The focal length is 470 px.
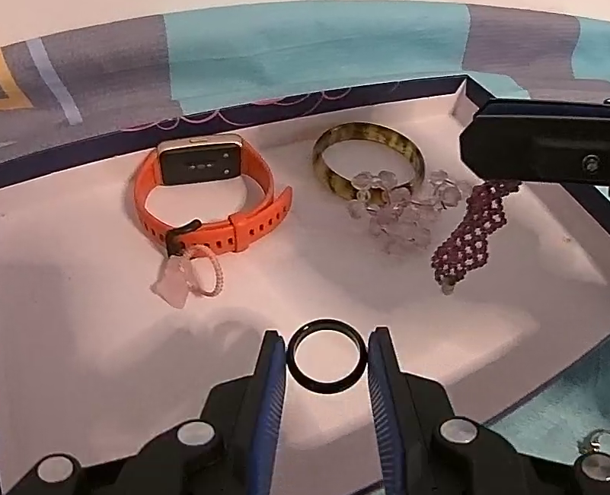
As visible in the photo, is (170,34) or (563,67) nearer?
(170,34)

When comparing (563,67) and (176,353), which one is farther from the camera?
(563,67)

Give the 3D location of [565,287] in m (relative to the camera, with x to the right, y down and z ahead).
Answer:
(0.130, 0.022, 0.209)

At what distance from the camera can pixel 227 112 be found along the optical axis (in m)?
0.231

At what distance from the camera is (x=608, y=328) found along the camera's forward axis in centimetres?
19.3

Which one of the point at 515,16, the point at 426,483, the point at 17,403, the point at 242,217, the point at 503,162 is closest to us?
the point at 426,483

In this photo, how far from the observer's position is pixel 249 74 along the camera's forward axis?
31.4 centimetres

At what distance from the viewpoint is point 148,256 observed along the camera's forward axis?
0.651ft

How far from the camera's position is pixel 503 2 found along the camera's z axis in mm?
371

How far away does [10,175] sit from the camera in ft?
0.636

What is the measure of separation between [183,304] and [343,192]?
97 mm

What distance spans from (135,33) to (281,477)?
269 mm

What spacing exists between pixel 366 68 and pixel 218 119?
0.535 feet

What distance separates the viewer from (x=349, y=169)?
251 millimetres

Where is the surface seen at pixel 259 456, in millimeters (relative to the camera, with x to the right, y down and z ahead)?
(-8, 38, 79)

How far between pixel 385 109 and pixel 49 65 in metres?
0.218

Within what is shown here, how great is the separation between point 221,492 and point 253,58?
0.294 m

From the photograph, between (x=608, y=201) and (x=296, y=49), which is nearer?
(x=608, y=201)

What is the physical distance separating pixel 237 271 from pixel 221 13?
0.632 ft

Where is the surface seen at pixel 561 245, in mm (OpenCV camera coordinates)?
(139, 0, 228)

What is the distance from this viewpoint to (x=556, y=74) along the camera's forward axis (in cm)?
42.5

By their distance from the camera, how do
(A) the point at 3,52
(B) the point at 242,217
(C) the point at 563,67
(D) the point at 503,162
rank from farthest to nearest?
(C) the point at 563,67 → (A) the point at 3,52 → (B) the point at 242,217 → (D) the point at 503,162

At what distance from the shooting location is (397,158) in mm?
260
